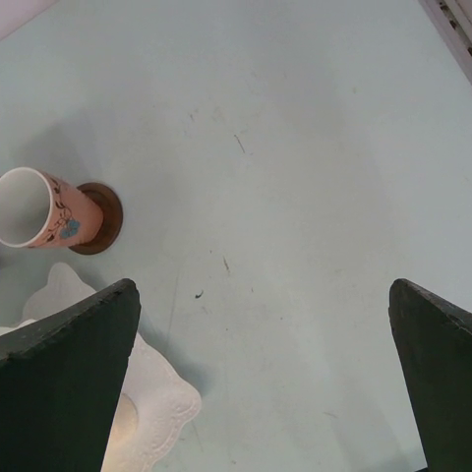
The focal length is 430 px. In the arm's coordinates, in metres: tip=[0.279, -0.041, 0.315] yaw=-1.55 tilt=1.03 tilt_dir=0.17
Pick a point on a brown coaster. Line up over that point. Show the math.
Brown coaster: at (96, 191)
Where the gripper would land: (339, 289)
Gap right in the picture ≈ -0.291 m
Gap up in the picture ≈ 0.125 m
Picture right, in the arm's axes = (cos(yaw), sin(yaw)) = (cos(-1.55), sin(-1.55)) = (0.021, -1.000)
Picture up, in the arm's axes = (-sin(yaw), cos(yaw)) = (1.000, 0.021)
Move = gap right · picture right + gap up · picture up = -0.291 · (0.021, -1.000) + 0.125 · (1.000, 0.021) = (0.119, 0.294) m
New position = tip + move = (0.279, -0.041) + (0.119, 0.294) = (0.398, 0.253) m
Distance to move = √(0.119² + 0.294²) = 0.317 m
Already lined up (within 0.02 m)? 0.317 ≥ 0.02, so no
